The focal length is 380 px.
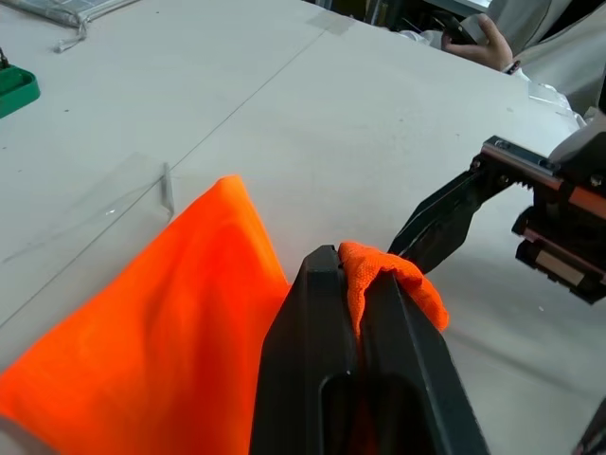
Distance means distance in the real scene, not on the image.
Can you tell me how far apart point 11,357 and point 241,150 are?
19.0 centimetres

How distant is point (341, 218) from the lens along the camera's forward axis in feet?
0.841

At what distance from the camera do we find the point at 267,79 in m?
0.382

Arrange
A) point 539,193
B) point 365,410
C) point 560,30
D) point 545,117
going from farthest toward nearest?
point 560,30
point 545,117
point 539,193
point 365,410

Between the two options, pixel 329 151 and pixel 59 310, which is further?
pixel 329 151

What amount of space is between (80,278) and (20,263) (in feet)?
0.105

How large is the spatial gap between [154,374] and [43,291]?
0.081 metres

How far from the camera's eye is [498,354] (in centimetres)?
20.6

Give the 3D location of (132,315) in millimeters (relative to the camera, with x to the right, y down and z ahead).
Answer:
(-76, 39, 166)

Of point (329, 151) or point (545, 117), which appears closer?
point (329, 151)

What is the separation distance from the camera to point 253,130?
1.018 ft

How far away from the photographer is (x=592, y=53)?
28.54 inches

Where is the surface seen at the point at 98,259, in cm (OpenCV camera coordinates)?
(-11.1, 1.7, 20.1)

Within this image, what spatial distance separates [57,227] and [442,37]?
2.718ft

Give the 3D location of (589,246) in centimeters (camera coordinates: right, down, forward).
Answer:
(11.8, 0.8, 15.4)

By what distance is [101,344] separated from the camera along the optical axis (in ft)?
0.509

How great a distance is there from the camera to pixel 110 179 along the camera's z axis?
24.2 cm

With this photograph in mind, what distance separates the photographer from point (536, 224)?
6.54 inches

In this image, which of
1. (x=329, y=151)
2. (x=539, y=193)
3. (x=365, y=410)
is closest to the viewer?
(x=365, y=410)

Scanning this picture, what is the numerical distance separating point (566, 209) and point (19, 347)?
242 millimetres

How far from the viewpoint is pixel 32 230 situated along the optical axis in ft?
0.674

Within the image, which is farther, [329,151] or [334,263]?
[329,151]

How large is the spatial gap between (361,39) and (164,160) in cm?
40.7
